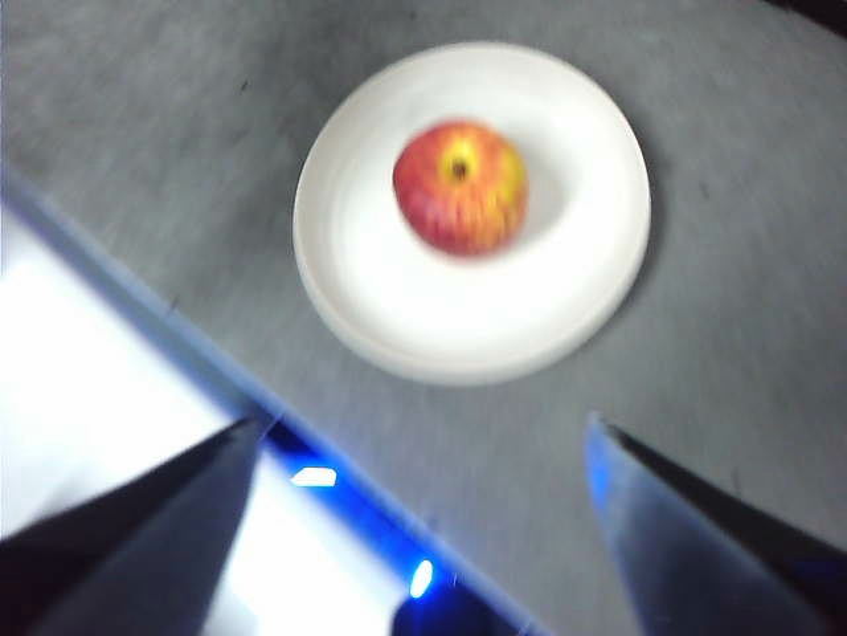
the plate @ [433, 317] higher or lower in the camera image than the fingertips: Higher
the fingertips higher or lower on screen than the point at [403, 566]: Higher
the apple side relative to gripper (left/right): Right
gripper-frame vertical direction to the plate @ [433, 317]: Down
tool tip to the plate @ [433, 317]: 0.22 meters
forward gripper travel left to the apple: 0.18 meters
